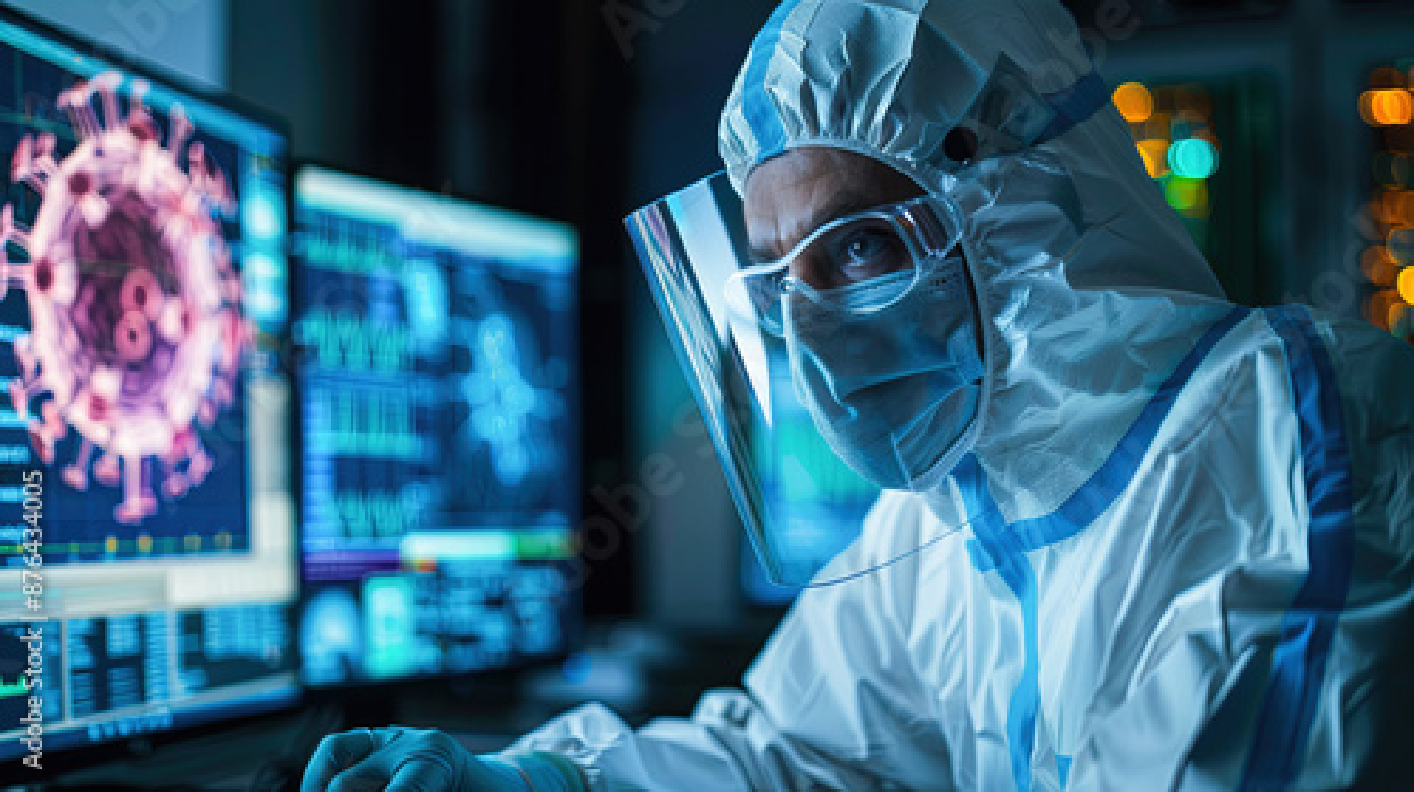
farther from camera (the safety goggles vs the computer monitor located at x=431, y=434):
the computer monitor
the face mask located at x=889, y=371 camera distance:
41.0 inches
measured depth of point x=18, y=250:
39.3 inches
